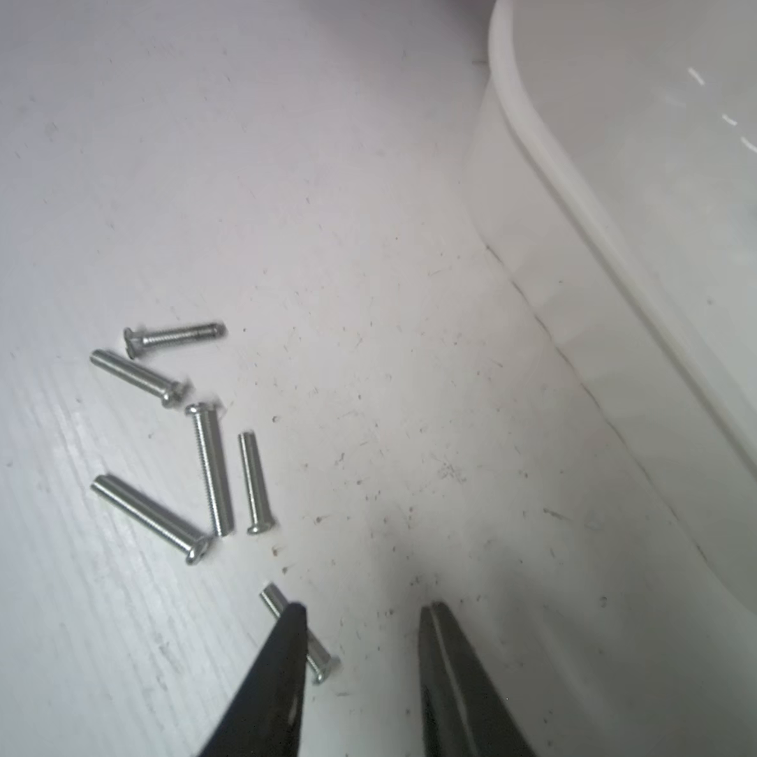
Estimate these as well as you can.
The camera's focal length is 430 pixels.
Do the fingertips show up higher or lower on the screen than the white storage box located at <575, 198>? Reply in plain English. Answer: In the image, the fingertips appear lower than the white storage box located at <575, 198>.
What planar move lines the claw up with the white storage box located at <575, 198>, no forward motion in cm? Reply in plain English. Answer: The move is 5.5 centimeters to the right and 7.7 centimeters up.
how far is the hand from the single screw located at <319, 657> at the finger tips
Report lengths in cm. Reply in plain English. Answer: About 6.1 centimeters straight-line.
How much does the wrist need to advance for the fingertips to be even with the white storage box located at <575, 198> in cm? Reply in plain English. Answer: Around 5.7 centimeters forward.
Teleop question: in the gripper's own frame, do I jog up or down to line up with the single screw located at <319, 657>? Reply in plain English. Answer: In the gripper's own frame, pointing straight at the single screw located at <319, 657> requires the gripper to move down.
